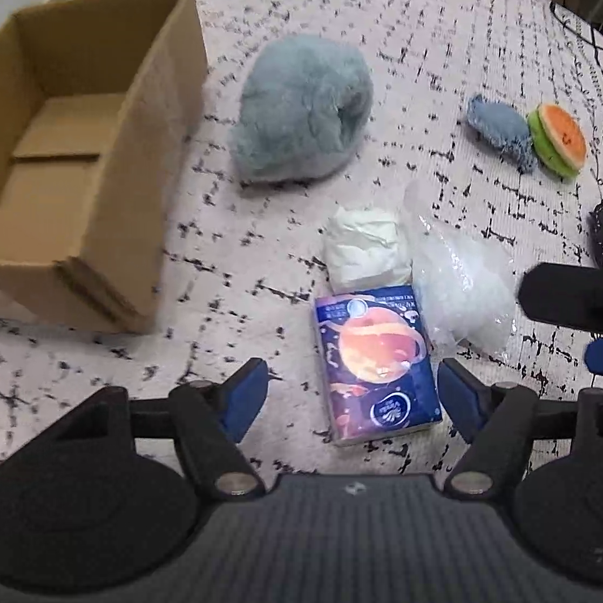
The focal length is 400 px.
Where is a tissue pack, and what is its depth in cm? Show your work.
Location: (378, 378)
Edges: (363, 291), (388, 435)
Apparent span = √((388 - 363)² + (435 - 291)²) = 146 px
Physical span ≈ 7.0 cm
Distance = focal length × physical span / apparent span = 400 × 7.0 / 146 = 19.2 cm
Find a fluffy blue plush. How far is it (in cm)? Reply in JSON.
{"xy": [309, 88], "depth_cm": 19.3}
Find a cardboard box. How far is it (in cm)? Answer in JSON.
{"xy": [56, 142], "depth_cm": 22.7}
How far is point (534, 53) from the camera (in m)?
0.385
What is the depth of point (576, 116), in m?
0.342
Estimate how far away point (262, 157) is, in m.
0.212
